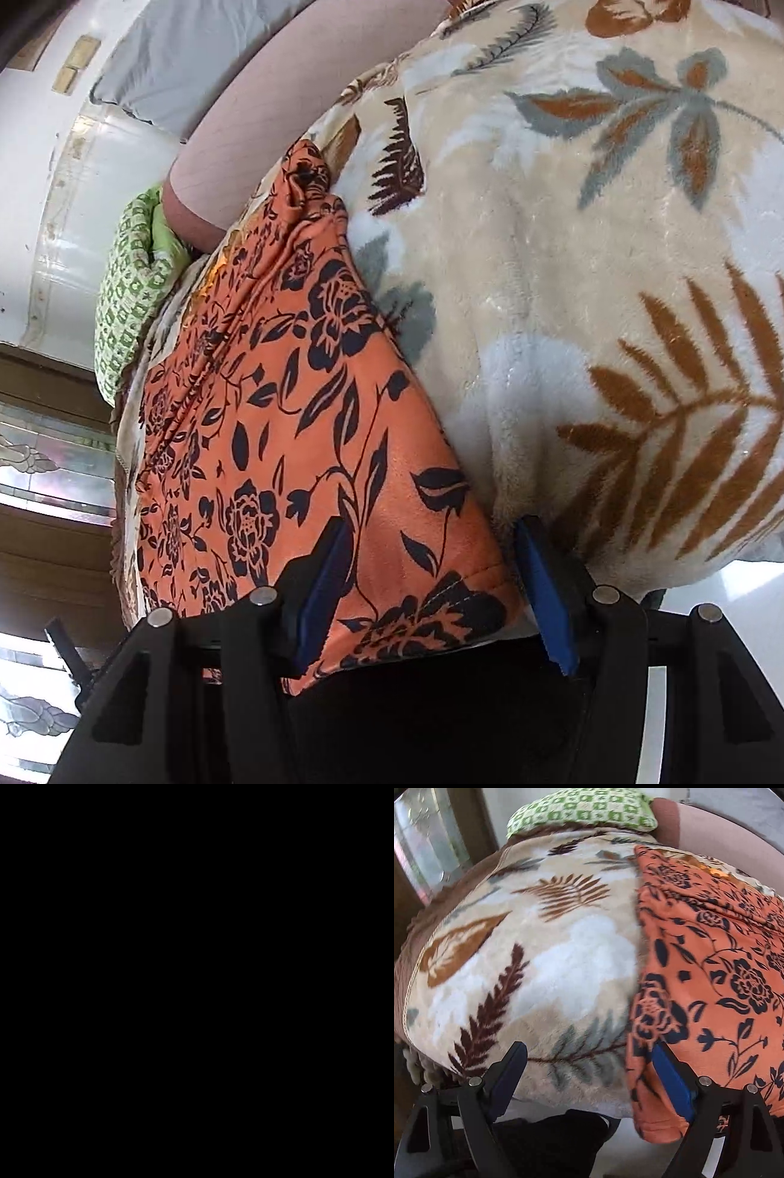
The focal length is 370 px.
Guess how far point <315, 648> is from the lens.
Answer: 7.2 centimetres.
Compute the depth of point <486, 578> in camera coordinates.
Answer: 9.8 centimetres.
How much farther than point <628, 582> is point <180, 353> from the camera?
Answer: 38.2 centimetres.
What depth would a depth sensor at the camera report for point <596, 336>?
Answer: 11.3 centimetres.
